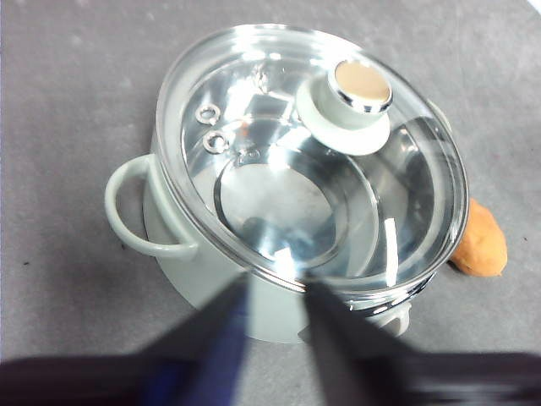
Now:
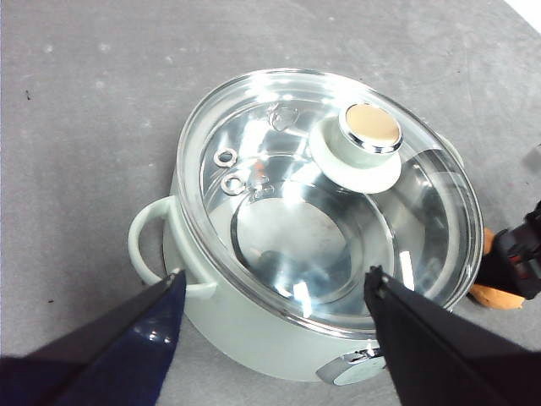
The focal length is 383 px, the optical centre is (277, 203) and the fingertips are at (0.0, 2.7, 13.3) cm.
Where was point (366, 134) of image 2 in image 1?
[355, 92]
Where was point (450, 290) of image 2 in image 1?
[434, 253]
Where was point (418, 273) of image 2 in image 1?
[401, 238]
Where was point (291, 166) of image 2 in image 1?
[277, 130]
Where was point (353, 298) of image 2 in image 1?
[338, 262]
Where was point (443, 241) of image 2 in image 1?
[427, 207]
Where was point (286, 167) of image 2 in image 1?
[272, 132]
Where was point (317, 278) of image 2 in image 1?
[302, 243]
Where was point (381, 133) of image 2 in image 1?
[371, 92]
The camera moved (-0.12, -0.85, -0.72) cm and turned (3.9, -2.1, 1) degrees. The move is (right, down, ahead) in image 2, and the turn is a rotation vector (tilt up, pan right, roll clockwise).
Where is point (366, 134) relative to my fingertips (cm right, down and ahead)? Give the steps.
Same point in image 1: (355, 92)
Lens distortion: small
With the camera's turn undone = (355, 92) rotated by (-3.9, 2.1, -1) degrees = (367, 118)
Shift in y = 118 - 134 = -16 px
Pixels from centre = 118 - 203 = -85 px
Depth = (focal length · move down - pixels from centre · move ahead) / shift = (383 · (-0.85) - (-85) · (-0.72)) / (-16) = (-325.55 - 61.2) / (-16) = -386.75 / (-16) = 24.2 cm
Right of the camera = (x - centre x) · depth / focal length = (366 - 277) · 24.2 / 383 = 5.6 cm
Down from the camera = (y - centre y) · depth / focal length = (134 - 203) · 24.2 / 383 = -4.4 cm
From the fingertips = (right, down, depth) - fingertips = (5.6, -4.4, 24.2) - (0.0, 2.7, 13.3) = (5.6, -7.1, 10.9) cm
Between the fingers? no
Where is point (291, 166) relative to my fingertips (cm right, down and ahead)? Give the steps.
Same point in image 1: (277, 130)
Lens distortion: small
With the camera's turn undone = (277, 130) rotated by (-3.9, 2.1, -1) degrees = (290, 157)
Shift in y = 157 - 166 = -9 px, too small to triangulate
Depth ≈ 38.9 cm
Right of the camera = (x - centre x) · depth / focal length = (291 - 277) · 38.9 / 383 = 1.4 cm
Down from the camera = (y - centre y) · depth / focal length = (166 - 203) · 38.9 / 383 = -3.8 cm
From the fingertips = (right, down, depth) - fingertips = (1.4, -3.8, 38.9) - (0.0, 2.7, 13.3) = (1.4, -6.5, 25.6) cm
Between the fingers? no
